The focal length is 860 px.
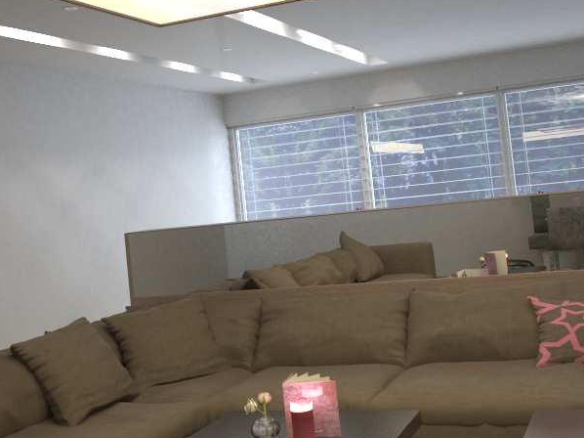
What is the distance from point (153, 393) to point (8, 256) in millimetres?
4268

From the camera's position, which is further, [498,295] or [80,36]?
[80,36]

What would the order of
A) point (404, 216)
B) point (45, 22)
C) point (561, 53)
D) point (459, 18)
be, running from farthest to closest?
point (561, 53), point (459, 18), point (45, 22), point (404, 216)

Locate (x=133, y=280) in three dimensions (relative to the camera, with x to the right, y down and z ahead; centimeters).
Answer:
(-79, 30, 437)

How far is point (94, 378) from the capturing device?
3236 millimetres

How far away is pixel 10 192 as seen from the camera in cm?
738

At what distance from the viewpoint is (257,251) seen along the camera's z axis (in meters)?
4.10

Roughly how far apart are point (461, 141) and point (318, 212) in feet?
6.67

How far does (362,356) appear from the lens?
11.7 ft

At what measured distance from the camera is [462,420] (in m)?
2.92

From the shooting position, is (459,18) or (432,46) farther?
(432,46)

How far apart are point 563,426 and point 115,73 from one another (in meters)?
7.01

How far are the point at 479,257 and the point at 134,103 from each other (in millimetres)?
6273

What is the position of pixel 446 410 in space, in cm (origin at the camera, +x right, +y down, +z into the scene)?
(52, 63, 294)

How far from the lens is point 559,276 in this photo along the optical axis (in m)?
3.59

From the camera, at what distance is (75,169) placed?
27.1ft

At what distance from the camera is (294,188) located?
11157 millimetres

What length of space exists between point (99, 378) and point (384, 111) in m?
7.85

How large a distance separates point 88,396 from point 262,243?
1.21 metres

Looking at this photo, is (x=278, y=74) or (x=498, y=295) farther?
(x=278, y=74)

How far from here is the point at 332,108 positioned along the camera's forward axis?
10.7 metres

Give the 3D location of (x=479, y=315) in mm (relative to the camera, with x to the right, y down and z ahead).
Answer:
(726, 370, 3385)

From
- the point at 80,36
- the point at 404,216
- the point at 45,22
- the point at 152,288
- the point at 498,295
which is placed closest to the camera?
the point at 498,295
